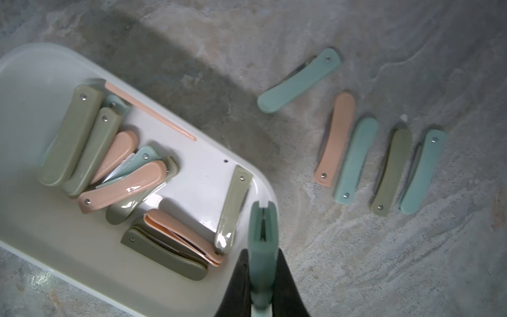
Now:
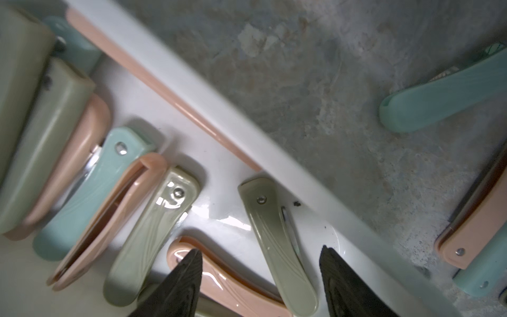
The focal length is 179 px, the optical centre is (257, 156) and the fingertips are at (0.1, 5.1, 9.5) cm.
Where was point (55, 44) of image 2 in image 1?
[108, 104]
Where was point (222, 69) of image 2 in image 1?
[175, 96]
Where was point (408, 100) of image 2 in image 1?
[267, 96]
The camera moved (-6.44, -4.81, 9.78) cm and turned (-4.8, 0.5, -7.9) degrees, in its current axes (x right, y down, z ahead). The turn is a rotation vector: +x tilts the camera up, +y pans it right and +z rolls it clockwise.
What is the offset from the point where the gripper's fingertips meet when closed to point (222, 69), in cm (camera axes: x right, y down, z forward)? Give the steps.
Same point in image 1: (175, 96)
Lens distortion: small
Corrected for the turn = (175, 96) rotated by (4.8, -0.5, 7.9) degrees = (181, 67)
Disparity in x = 181 - 222 = -41 px
Pixels from centre = 181 - 257 = -76 px
Depth = (focal length · move right - pixels from centre · move ahead) / disparity = (179 · (-6.44) - (-76) · 9.78) / (-41) = (-1152.76 - (-743.28)) / (-41) = -409.48 / (-41) = 10.0 cm
Right of the camera ≈ -1.9 cm
Down from the camera ≈ -4.5 cm
From the fingertips = (right, down, depth) - fingertips = (-1.9, -4.5, 10.0) - (0.1, 5.1, 9.5) = (-2.0, -9.6, 0.5) cm
Between the fingers? no
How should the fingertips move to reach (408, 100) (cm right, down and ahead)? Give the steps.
Same point in image 1: (267, 96)
Lens distortion: small
Corrected for the turn = (267, 96) rotated by (4.8, -0.5, 7.9) degrees = (275, 81)
Disparity in x = 275 - 408 = -133 px
Pixels from centre = 275 - 257 = 18 px
Depth = (focal length · move right - pixels from centre · move ahead) / disparity = (179 · (-6.44) - 18 · 9.78) / (-133) = (-1152.76 - 176.04) / (-133) = -1328.8 / (-133) = 10.0 cm
Right of the camera ≈ 8.5 cm
Down from the camera ≈ -2.9 cm
From the fingertips = (right, down, depth) - fingertips = (8.5, -2.9, 10.0) - (0.1, 5.1, 9.5) = (8.4, -8.0, 0.5) cm
Between the fingers? no
